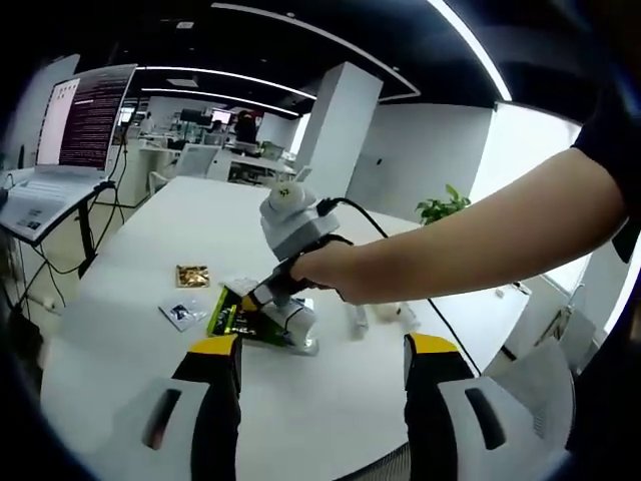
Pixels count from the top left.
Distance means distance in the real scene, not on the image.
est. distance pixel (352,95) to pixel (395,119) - 4 feet
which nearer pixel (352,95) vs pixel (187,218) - pixel (187,218)
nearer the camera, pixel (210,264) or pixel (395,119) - pixel (210,264)
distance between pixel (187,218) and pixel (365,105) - 11 feet
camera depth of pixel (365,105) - 9 feet
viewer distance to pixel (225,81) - 14 feet
